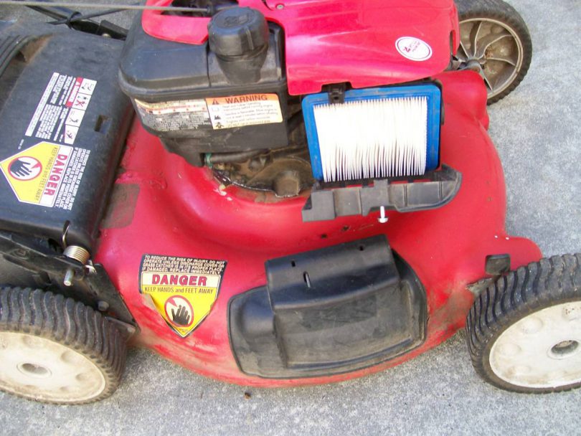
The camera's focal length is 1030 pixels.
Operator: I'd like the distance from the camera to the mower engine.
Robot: The depth is 1.039 metres.
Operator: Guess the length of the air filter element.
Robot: 0.133 metres or so.
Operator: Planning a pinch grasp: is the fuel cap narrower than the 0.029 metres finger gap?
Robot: nope
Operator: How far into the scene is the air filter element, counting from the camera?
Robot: It's roughly 1.041 metres from the lens.
